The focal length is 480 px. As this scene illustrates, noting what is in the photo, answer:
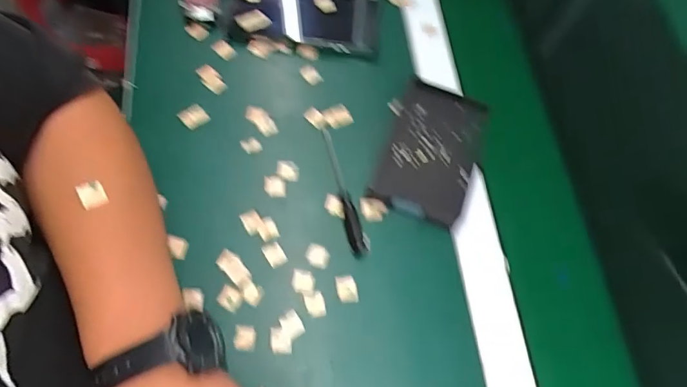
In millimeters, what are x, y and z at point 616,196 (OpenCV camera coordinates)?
(511, 5, 891)

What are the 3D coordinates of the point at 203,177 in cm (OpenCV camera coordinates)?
(-15.0, -1.8, 50.8)

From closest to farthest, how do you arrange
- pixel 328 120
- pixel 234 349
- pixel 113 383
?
pixel 113 383 → pixel 234 349 → pixel 328 120

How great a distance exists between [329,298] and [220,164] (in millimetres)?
186

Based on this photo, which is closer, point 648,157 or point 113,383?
point 113,383

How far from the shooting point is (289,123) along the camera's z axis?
1.578 ft

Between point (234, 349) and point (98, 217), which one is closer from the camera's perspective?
point (98, 217)

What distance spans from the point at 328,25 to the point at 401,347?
0.356 metres

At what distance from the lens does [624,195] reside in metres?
0.886

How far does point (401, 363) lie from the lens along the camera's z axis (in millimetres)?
392

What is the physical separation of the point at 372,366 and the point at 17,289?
258 mm

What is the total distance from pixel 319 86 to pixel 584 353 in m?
0.510

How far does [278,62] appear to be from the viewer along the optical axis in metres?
0.508

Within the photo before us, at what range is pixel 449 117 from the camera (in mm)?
475

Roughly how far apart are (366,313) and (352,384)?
2.30 inches

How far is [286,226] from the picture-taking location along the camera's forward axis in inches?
17.14

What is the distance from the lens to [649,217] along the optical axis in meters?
0.892

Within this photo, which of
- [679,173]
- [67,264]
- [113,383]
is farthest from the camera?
[679,173]

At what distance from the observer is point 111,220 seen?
331 millimetres

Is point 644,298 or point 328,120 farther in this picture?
point 644,298

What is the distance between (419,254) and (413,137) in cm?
11.8

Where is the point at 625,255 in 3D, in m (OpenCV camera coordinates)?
(0.566, 0.125, 0.956)

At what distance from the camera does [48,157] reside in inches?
12.77
